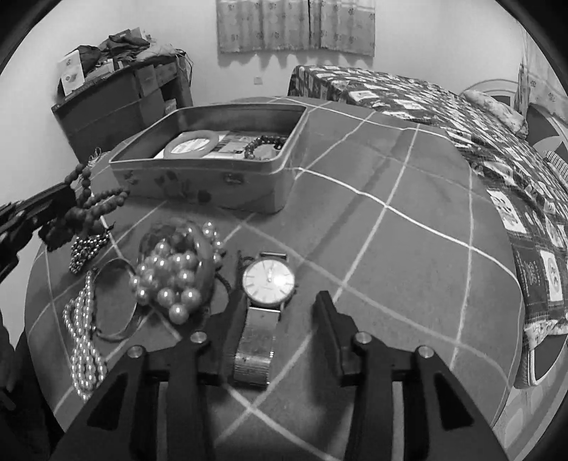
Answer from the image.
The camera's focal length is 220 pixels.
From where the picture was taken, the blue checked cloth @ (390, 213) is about 16.9 centimeters away.
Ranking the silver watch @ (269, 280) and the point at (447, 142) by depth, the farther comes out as the point at (447, 142).
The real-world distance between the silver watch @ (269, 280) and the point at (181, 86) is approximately 197.6 centimeters.
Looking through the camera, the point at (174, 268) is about 10.8 centimeters away.
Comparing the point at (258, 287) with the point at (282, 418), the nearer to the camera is the point at (282, 418).
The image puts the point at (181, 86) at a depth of 134.7 centimeters.
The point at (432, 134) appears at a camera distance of 22.5 centimeters.
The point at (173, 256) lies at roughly 11.2 centimeters from the camera.
